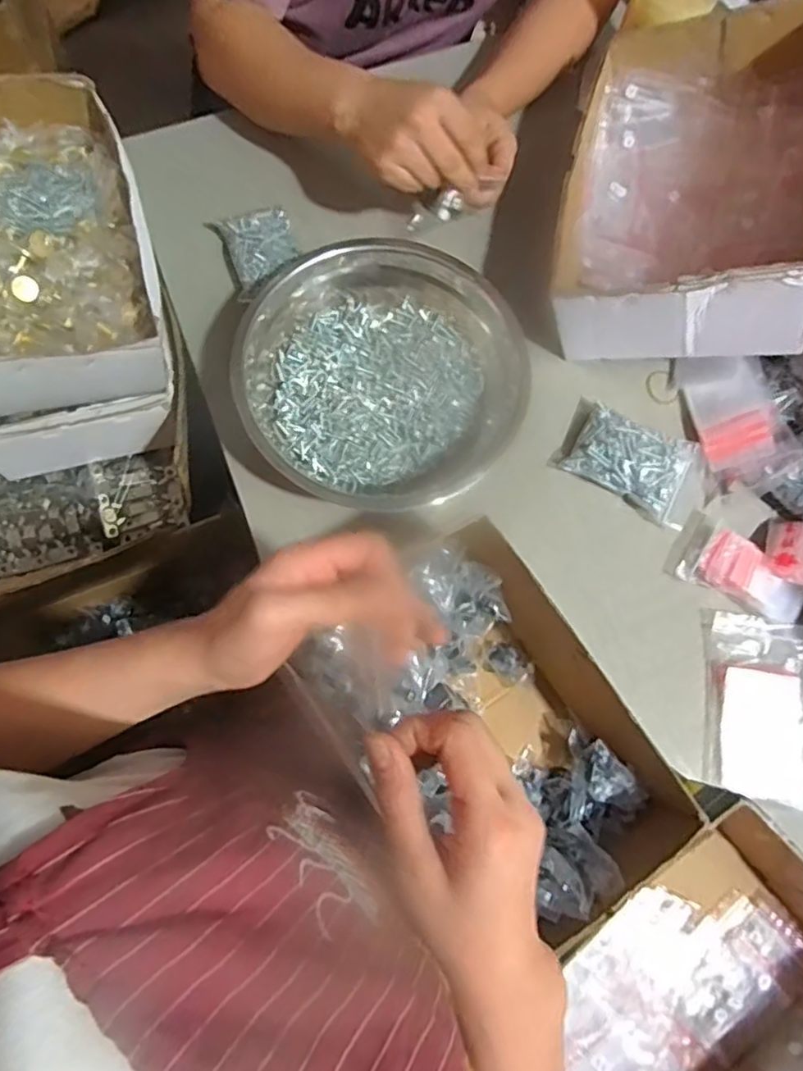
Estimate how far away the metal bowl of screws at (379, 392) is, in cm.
56.7
